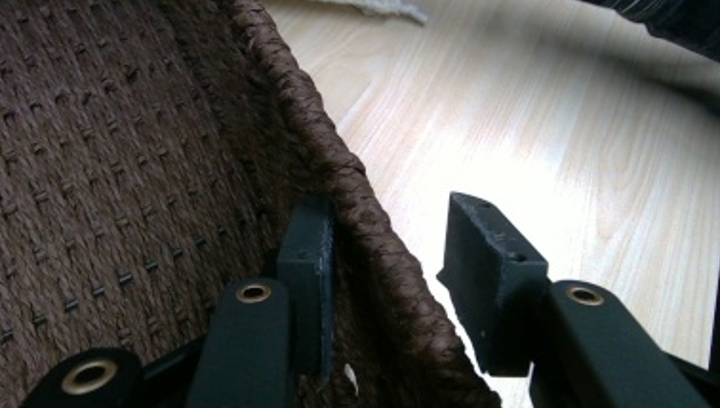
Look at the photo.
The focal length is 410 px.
Question: What is the Euclidean distance between the brown basket located at <96, 161> and the spot at pixel <717, 201>?
A) 14.1 in
B) 6.6 in
C) 9.6 in
D) 20.6 in
Answer: A

Question: Is the brown basket located at <96, 161> farther from the camera than the spot at pixel <703, 271>, or is it the other way around?
A) the spot at pixel <703, 271>
B) the brown basket located at <96, 161>
Answer: A

Question: Depth to the spot at pixel <58, 267>, please.
A) 3.1 in
B) 6.8 in
Answer: B

Question: The spot at pixel <446, 128> — depth?
A) 6.2 in
B) 24.3 in
C) 15.4 in
D) 9.8 in
Answer: D

